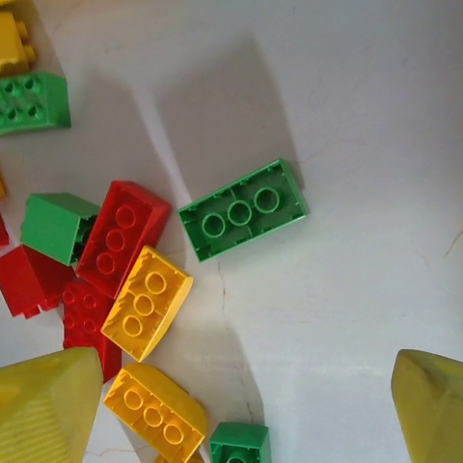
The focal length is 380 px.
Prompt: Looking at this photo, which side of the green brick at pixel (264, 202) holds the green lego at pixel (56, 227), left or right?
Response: left

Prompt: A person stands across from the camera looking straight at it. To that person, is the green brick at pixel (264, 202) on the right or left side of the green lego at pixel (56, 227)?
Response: left

